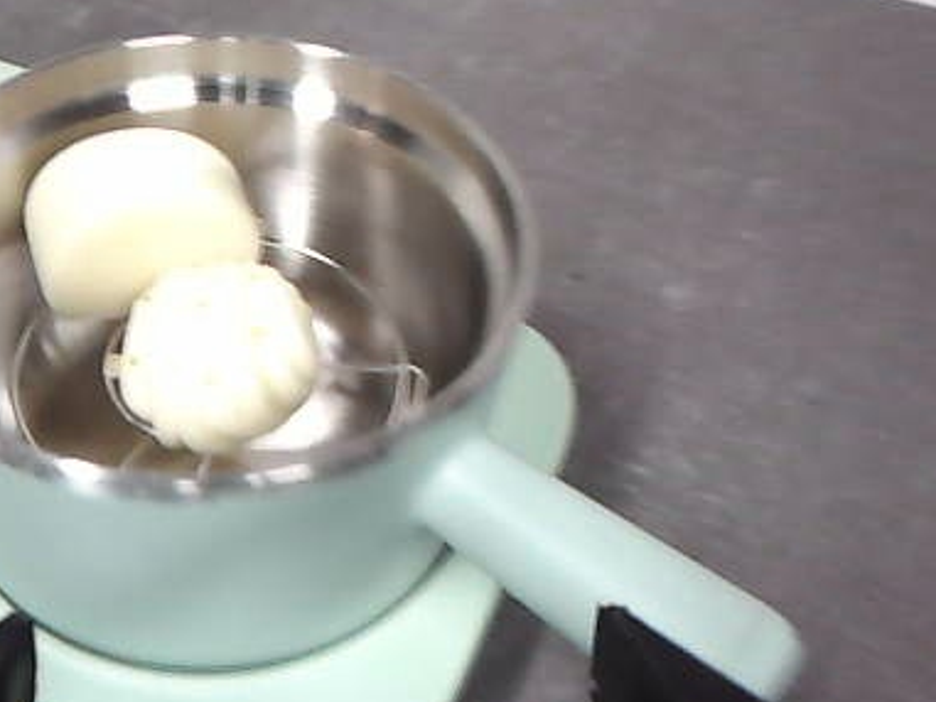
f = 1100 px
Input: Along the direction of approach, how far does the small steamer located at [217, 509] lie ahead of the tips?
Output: 9.8 centimetres
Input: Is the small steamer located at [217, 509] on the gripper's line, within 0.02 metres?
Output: no
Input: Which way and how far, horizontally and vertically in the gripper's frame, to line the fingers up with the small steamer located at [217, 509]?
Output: 2.0 centimetres to the left / 3.4 centimetres down
